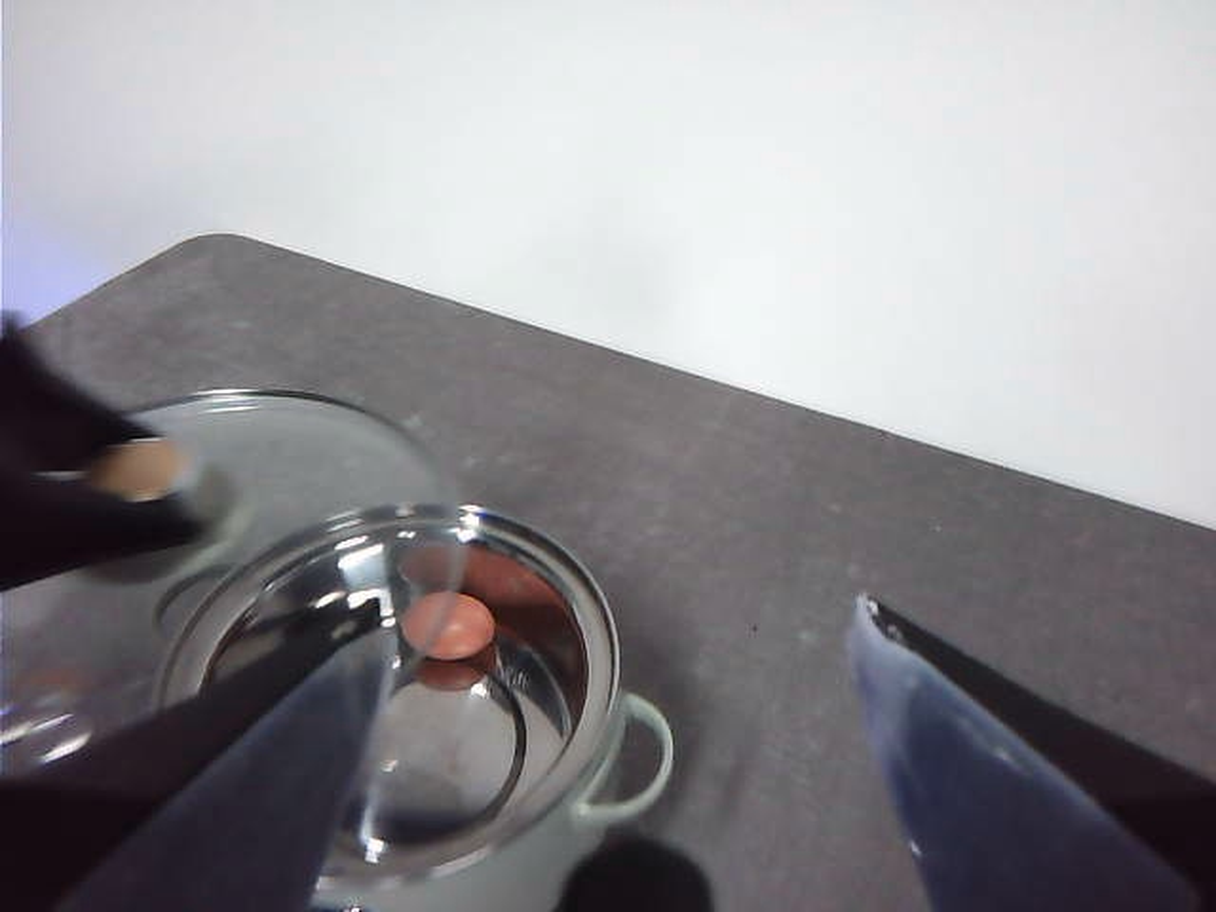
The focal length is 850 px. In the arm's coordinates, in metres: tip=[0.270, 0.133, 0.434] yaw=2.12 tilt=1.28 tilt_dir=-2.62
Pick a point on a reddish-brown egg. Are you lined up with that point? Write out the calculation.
Reddish-brown egg: at (451, 620)
Going straight down, the gripper lands: below the picture
Error right in the picture: about -0.076 m
Error up in the picture: about 0.281 m
Picture right, in the arm's axes = (cos(yaw), sin(yaw)) = (cos(2.12), sin(2.12)) = (-0.522, 0.853)
Picture up, in the arm's axes = (-sin(yaw), cos(yaw)) = (-0.853, -0.522)
Move = error right * picture right + error up * picture up = -0.076 * (-0.522, 0.853) + 0.281 * (-0.853, -0.522) = (-0.200, -0.212) m
Goal = tip + move = (0.270, 0.133) + (-0.200, -0.212) = (0.070, -0.079) m
Distance to move = sqrt((-0.200)^2 + (-0.212)^2) = 0.291 m
Lined up (within 0.02 m)? 0.291 >= 0.02, so no
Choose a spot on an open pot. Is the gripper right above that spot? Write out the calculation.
Open pot: at (447, 730)
Going straight down, the gripper lands: below the picture
Error right in the picture: about -0.069 m
Error up in the picture: about 0.223 m
Picture right, in the arm's axes = (cos(yaw), sin(yaw)) = (cos(2.12), sin(2.12)) = (-0.522, 0.853)
Picture up, in the arm's axes = (-sin(yaw), cos(yaw)) = (-0.853, -0.522)
Move = error right * picture right + error up * picture up = -0.069 * (-0.522, 0.853) + 0.223 * (-0.853, -0.522) = (-0.154, -0.175) m
Goal = tip + move = (0.270, 0.133) + (-0.154, -0.175) = (0.116, -0.042) m
Distance to move = sqrt((-0.154)^2 + (-0.175)^2) = 0.233 m
Lined up (within 0.02 m)? 0.233 >= 0.02, so no
